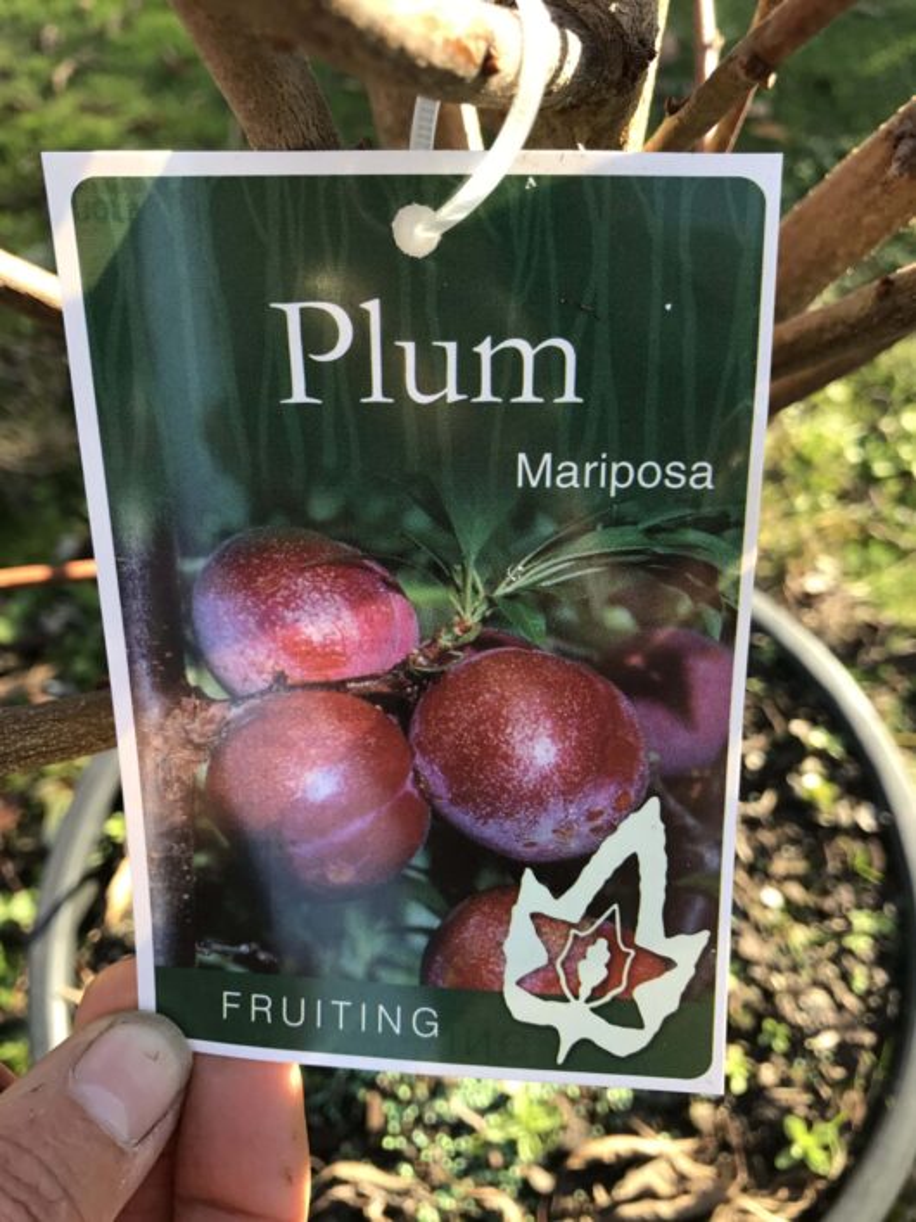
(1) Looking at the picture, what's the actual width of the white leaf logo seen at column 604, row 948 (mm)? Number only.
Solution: 26
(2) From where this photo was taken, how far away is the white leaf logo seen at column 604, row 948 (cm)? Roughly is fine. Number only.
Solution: 24
